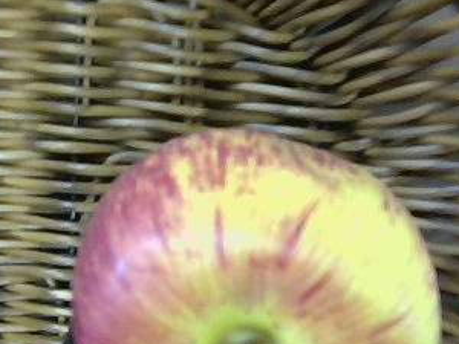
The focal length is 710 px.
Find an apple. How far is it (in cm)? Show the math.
Location: (259, 301)
Endpoints: (74, 307), (439, 307)
Apparent size = 439 − 74 = 365 px
True size ≈ 5.9 cm
Distance = focal length × true size / apparent size = 710 × 5.9 / 365 = 11.5 cm
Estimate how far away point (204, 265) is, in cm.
10.6
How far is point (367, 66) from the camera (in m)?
0.187
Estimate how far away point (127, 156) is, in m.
0.197
